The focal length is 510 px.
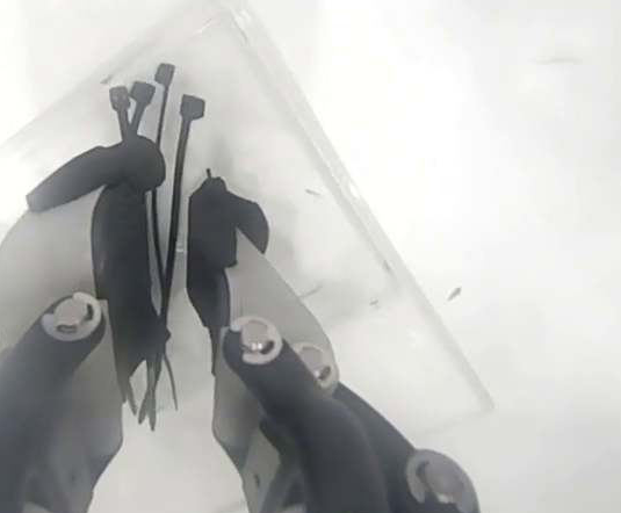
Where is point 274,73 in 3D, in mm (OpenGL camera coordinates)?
(-9, 44, -121)

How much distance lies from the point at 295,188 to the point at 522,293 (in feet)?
0.21

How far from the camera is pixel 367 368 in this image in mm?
159

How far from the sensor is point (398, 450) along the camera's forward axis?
0.09 m

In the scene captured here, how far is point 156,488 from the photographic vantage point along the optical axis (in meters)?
0.17

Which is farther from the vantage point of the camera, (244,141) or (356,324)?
(356,324)

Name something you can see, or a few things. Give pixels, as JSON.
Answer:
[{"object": "clear rectangular plastic tray", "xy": [365, 252]}]

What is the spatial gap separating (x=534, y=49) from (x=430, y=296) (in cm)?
6.4

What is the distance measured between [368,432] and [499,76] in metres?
0.09

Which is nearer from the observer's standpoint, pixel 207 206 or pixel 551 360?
pixel 207 206

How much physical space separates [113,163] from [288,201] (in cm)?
4.6

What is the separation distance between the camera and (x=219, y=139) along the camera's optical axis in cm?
12.5

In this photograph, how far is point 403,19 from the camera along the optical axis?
0.395ft

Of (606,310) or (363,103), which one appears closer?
(363,103)

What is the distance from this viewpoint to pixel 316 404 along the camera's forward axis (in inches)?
3.42

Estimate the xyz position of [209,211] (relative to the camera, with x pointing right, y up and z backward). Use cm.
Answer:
(-2.5, 1.1, -12.0)

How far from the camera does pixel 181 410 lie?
0.518 ft

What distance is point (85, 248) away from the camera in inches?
3.86
